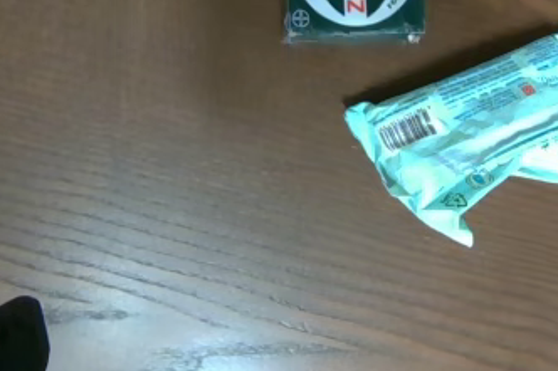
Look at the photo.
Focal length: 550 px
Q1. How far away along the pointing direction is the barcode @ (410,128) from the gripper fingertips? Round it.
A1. 0.15 metres

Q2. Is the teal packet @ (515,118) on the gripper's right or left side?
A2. right

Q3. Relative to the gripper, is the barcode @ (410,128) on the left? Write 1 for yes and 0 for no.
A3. 0

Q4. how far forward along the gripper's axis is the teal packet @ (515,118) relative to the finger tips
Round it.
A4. 0.15 metres

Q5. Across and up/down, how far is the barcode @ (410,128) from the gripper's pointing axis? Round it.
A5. right by 0.05 metres, then down by 0.03 metres

